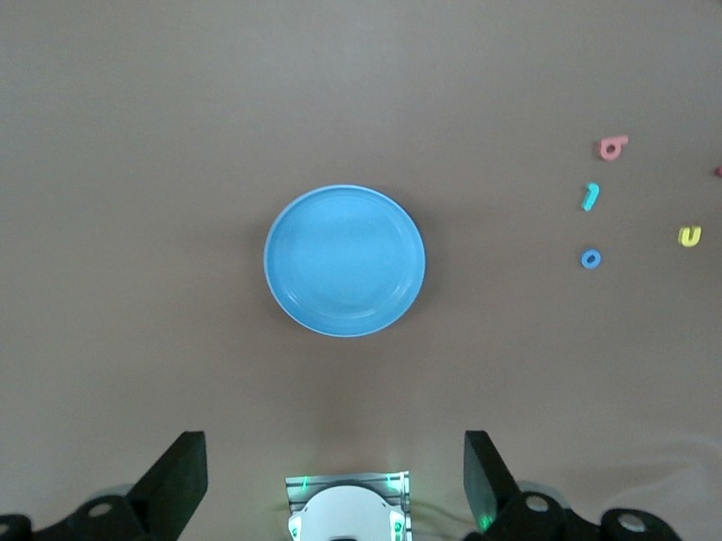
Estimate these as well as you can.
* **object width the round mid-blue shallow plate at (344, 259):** 19.7 cm.
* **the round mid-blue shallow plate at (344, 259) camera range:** 55.9 cm.
